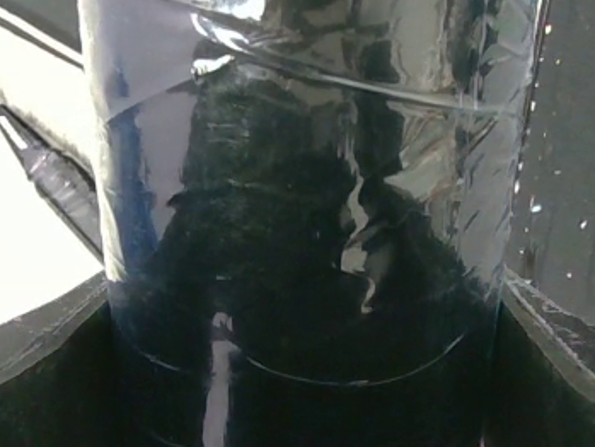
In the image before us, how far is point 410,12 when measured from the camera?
0.242ft

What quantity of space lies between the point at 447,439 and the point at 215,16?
0.07 m

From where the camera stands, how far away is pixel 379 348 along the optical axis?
9.0 centimetres

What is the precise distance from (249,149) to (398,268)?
0.03 m

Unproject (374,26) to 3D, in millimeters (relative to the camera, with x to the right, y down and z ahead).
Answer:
(9, -22, 73)

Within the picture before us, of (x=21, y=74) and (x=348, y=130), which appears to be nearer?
(x=348, y=130)

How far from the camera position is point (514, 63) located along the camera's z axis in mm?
86

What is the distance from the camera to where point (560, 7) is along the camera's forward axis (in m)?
0.32

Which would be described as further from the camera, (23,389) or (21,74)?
(21,74)

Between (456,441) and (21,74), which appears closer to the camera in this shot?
(456,441)

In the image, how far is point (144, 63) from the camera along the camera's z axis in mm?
80

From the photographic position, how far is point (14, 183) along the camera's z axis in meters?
0.36

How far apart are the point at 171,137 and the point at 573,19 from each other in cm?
29.4

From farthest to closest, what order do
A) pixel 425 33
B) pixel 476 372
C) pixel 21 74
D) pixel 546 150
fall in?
pixel 21 74
pixel 546 150
pixel 476 372
pixel 425 33

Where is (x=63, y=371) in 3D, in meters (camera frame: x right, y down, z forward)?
(-0.033, 0.021, 0.099)

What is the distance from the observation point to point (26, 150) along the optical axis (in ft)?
1.11

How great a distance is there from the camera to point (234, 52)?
75 mm

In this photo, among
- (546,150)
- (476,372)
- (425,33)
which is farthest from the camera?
(546,150)

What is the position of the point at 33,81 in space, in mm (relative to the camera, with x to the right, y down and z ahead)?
(-142, -77, 367)

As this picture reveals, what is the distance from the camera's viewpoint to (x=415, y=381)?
0.309 ft

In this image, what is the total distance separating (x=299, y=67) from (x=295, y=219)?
0.02 m
